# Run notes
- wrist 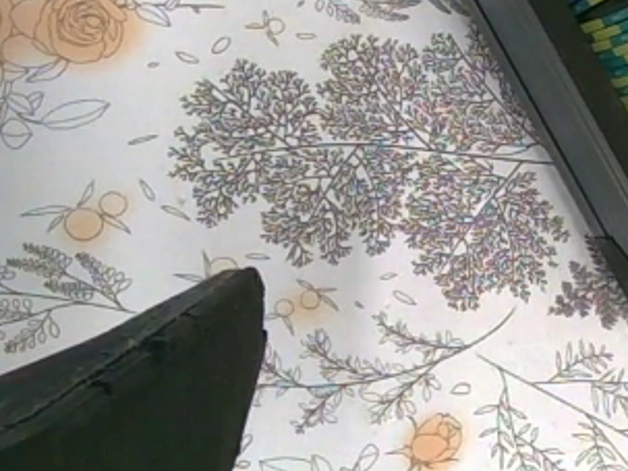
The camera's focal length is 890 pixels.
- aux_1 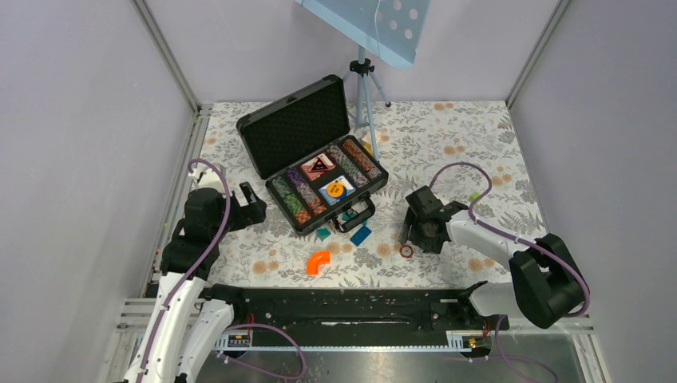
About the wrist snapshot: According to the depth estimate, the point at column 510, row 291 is 32.6cm from the camera.
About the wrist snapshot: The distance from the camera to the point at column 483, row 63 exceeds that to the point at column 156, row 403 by 21.6cm.
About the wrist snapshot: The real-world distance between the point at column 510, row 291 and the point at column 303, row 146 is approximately 9.2cm.
